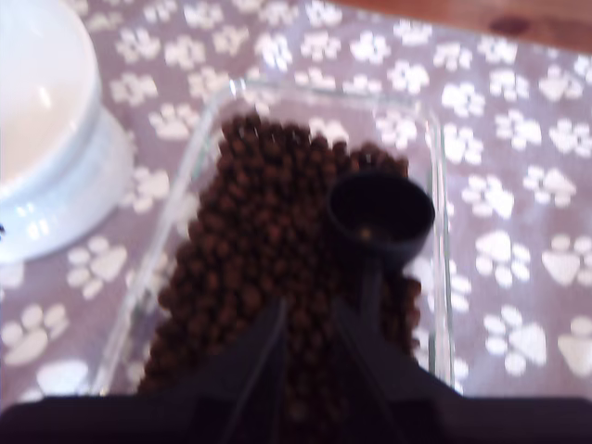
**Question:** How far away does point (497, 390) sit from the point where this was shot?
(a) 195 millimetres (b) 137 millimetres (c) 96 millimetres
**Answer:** a

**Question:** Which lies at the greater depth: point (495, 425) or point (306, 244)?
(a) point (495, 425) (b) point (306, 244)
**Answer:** b

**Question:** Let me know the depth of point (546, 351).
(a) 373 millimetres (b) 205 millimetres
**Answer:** b

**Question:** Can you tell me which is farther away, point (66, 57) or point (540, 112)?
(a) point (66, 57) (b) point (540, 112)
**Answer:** b

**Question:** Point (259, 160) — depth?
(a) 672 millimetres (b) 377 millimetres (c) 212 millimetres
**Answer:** c

